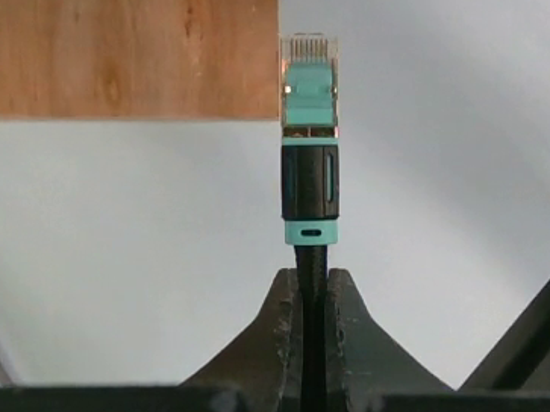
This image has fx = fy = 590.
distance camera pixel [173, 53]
39.4 cm
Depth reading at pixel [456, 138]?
41.3 cm
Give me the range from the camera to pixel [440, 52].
41.4 cm
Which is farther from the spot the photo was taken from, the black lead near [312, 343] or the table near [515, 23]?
The table
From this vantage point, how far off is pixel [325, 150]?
12.2 cm
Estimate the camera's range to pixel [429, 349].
40.5 cm
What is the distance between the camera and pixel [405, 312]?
40.6 cm
